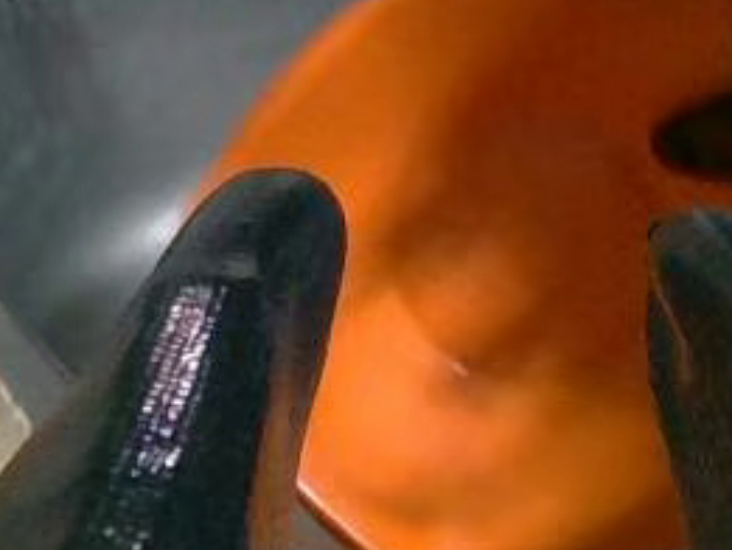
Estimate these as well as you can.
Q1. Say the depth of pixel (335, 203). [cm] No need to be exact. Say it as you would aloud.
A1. Ten centimetres

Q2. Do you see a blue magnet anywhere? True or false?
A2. False

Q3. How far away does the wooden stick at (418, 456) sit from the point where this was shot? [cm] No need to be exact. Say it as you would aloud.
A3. Not found

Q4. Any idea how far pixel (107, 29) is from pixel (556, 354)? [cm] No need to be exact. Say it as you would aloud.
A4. Twenty-two centimetres

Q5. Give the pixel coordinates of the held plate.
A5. (517, 251)

